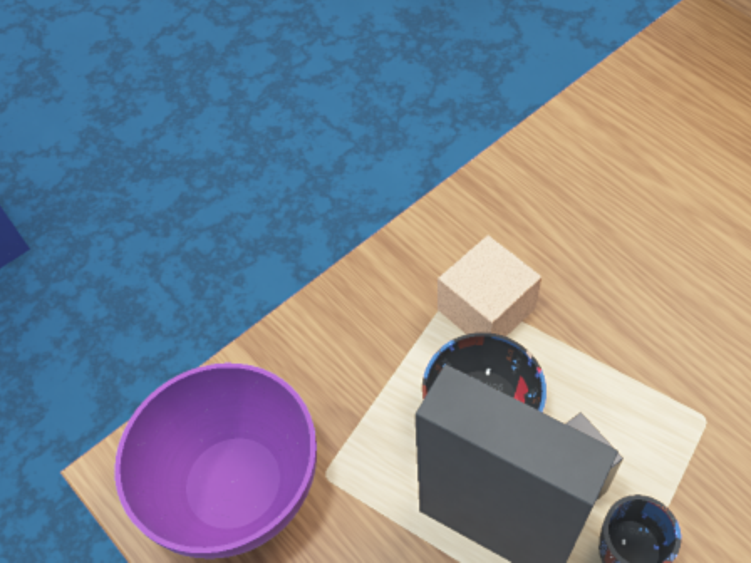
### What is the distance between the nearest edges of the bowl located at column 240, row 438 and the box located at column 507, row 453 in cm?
8.2 cm.

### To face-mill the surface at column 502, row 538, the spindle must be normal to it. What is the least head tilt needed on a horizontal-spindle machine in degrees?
0 deg.

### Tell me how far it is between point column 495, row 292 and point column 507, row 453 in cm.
25.1 cm.

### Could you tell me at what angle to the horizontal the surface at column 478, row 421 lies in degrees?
0 deg.

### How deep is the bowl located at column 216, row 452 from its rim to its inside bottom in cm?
6.9 cm.

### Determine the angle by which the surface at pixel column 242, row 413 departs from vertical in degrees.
40 deg.

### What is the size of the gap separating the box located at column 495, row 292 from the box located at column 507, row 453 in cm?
12.0 cm.

